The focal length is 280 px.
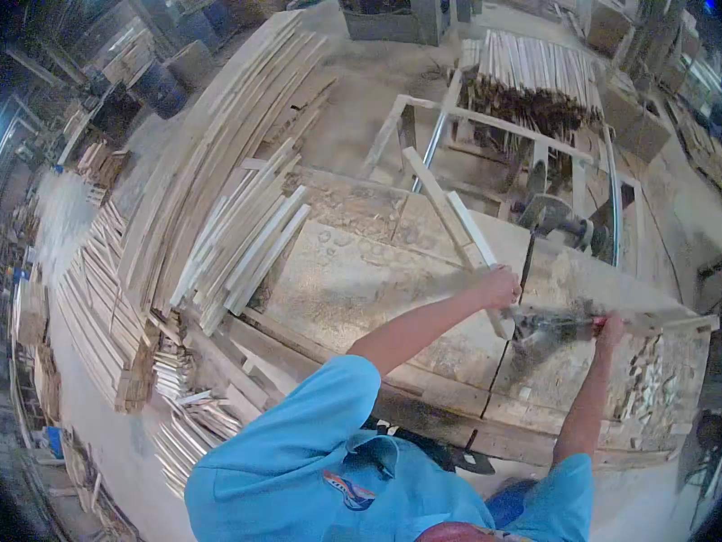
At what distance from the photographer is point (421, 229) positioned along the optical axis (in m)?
0.71

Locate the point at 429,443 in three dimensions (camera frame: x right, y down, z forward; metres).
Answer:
(0.152, 0.394, 0.529)

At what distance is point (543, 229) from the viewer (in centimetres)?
68.4

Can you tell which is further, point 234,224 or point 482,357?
point 234,224

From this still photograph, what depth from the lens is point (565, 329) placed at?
54.9 centimetres

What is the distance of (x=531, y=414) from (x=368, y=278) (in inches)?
21.22

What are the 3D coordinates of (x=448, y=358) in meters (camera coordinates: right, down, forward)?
(0.201, 0.205, 0.600)

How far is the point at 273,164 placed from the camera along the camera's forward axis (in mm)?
843

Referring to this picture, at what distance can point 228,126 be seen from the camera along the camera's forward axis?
59.27 inches

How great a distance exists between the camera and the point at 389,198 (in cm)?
76.4

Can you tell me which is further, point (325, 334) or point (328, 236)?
point (328, 236)

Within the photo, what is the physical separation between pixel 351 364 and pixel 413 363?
319 mm

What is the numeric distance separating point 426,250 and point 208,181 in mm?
1547

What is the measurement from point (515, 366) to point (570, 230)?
1.576 ft

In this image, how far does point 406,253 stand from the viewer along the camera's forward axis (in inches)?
27.06

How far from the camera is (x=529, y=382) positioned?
1.771ft

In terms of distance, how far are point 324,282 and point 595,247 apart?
0.86 meters

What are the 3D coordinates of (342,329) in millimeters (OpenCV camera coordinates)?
(-45, 143, 667)

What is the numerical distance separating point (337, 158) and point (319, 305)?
4.719 feet

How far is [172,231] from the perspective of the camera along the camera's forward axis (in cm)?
147.4
